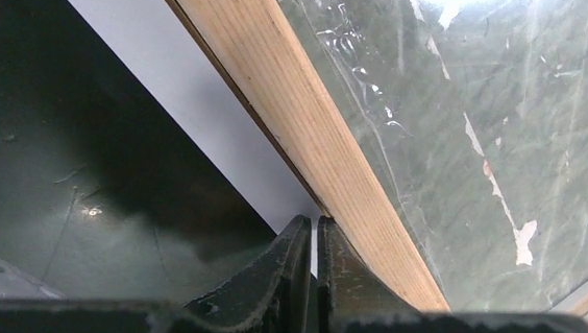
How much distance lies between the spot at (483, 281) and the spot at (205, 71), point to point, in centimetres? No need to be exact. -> 18 cm
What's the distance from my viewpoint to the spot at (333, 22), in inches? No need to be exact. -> 5 in
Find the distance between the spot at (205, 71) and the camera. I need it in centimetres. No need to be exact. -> 11 cm
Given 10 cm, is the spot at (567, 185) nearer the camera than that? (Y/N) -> N
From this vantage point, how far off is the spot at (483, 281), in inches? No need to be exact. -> 9 in
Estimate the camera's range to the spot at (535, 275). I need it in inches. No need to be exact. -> 9 in
